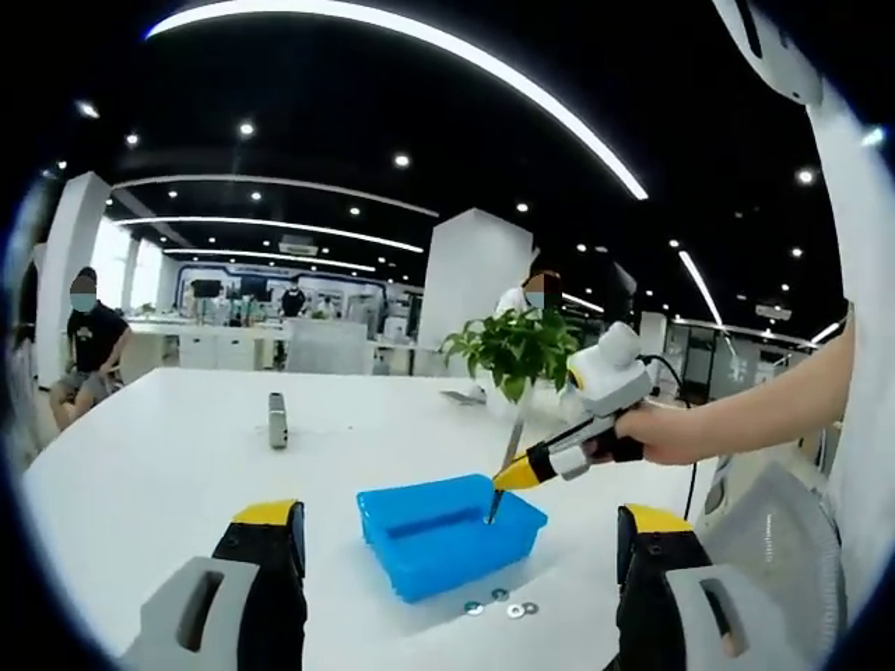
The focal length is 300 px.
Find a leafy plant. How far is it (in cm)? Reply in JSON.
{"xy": [520, 345], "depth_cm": 73.1}
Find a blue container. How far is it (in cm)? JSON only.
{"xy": [427, 531], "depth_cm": 29.4}
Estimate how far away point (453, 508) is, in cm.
33.4
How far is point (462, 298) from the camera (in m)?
3.03
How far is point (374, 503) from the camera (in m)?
0.27
